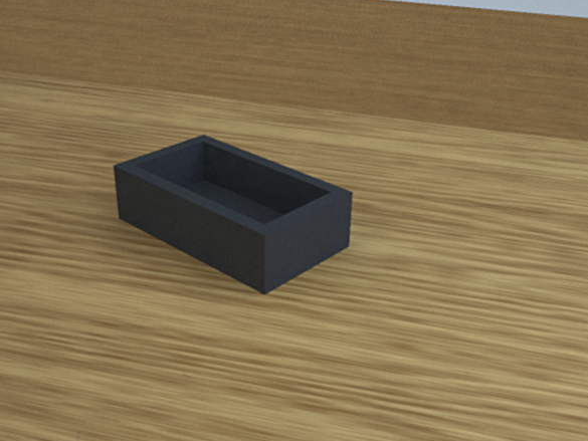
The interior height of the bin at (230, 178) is 0.018 meters.
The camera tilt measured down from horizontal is 28°.
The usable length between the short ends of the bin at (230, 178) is 0.071 meters.
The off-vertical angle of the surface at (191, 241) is 0°.
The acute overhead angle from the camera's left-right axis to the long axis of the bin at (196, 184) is 42°.
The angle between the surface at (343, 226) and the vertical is 0°.
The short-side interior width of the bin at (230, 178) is 0.036 meters.
